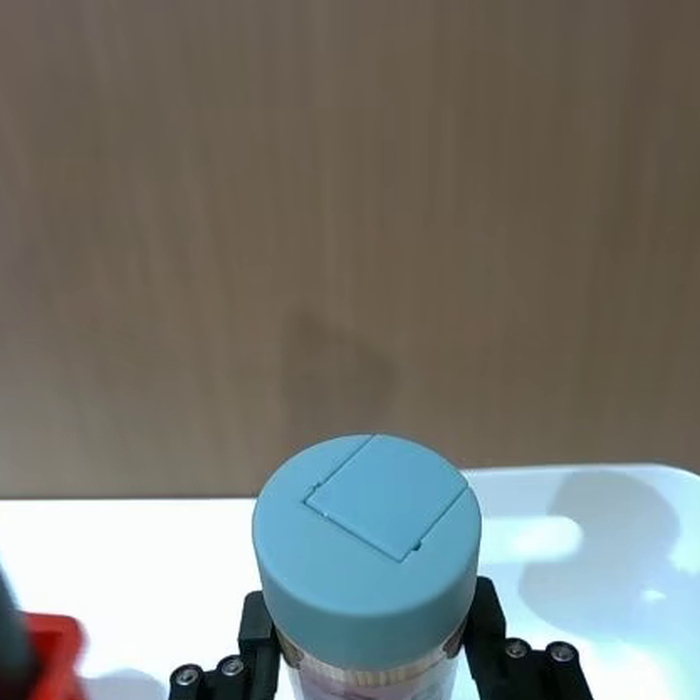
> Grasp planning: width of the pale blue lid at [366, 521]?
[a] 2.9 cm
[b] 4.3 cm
b
